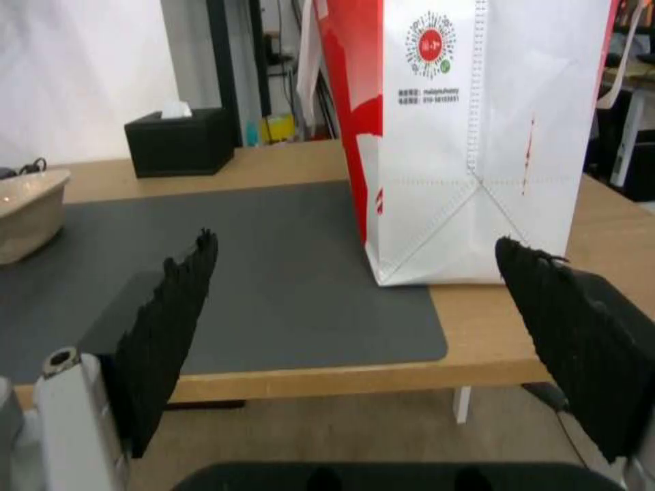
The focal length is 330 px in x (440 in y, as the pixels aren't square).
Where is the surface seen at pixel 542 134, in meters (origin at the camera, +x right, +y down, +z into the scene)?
(0.213, -0.086, 0.330)

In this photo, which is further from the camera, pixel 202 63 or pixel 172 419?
pixel 172 419

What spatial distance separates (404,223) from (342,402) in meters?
1.027

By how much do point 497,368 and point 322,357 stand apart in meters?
0.176

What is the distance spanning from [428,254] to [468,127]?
0.362 ft

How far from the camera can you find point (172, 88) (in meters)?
0.875

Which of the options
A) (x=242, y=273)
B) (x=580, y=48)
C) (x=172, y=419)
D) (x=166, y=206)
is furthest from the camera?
(x=172, y=419)

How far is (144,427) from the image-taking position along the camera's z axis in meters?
0.080

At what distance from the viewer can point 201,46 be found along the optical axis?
997mm

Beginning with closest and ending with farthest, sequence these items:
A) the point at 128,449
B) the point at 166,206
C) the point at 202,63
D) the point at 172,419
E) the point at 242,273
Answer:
1. the point at 128,449
2. the point at 242,273
3. the point at 166,206
4. the point at 202,63
5. the point at 172,419

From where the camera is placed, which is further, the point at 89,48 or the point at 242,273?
the point at 89,48

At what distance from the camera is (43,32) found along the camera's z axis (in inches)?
33.03

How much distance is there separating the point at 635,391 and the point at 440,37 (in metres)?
0.304

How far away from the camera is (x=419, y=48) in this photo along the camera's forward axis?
1.052 ft

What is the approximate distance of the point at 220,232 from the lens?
541mm

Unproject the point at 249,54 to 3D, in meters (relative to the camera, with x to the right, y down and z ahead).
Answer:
(-0.292, -0.524, 1.196)

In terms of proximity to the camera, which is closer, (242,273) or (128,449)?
(128,449)

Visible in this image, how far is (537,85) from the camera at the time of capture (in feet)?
1.040

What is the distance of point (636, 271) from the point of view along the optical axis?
39.4 centimetres

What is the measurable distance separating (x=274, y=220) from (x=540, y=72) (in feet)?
1.287

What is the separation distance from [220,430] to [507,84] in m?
1.241

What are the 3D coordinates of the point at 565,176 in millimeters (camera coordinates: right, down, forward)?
(246, -55, 343)

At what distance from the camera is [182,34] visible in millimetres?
901
